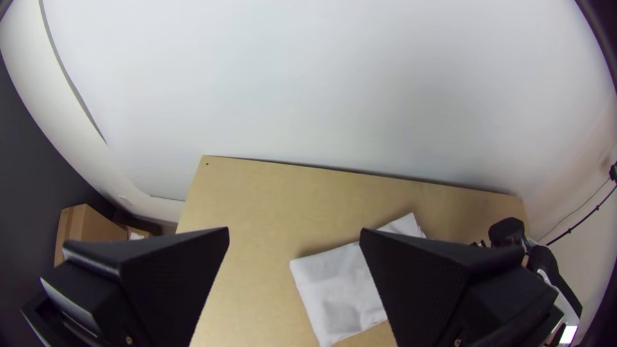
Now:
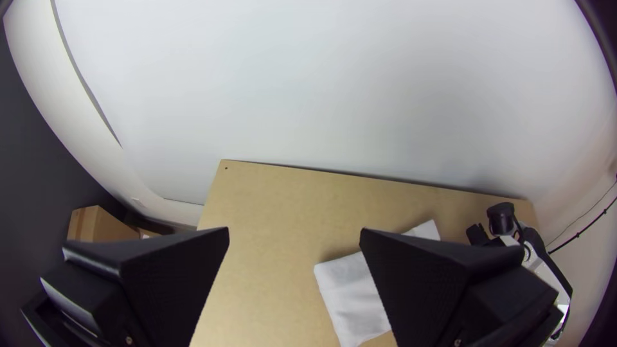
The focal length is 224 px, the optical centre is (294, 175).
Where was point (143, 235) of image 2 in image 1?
[131, 233]
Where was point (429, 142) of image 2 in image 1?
[411, 136]
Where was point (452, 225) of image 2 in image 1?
[434, 219]
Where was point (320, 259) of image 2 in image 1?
[297, 255]
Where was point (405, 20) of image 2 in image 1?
[383, 12]
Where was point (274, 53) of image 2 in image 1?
[250, 48]
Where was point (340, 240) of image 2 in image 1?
[320, 235]
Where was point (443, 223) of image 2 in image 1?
[424, 217]
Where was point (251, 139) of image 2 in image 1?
[231, 134]
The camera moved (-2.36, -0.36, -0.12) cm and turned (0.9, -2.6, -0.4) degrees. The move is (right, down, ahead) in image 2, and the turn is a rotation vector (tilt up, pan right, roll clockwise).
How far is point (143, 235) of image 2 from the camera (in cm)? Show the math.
In image 1: (131, 233)
Lens distortion: too large to triangulate
Depth ≈ 104.9 cm
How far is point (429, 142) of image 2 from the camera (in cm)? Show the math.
In image 1: (411, 136)
Lens distortion: too large to triangulate
Depth ≈ 45.2 cm
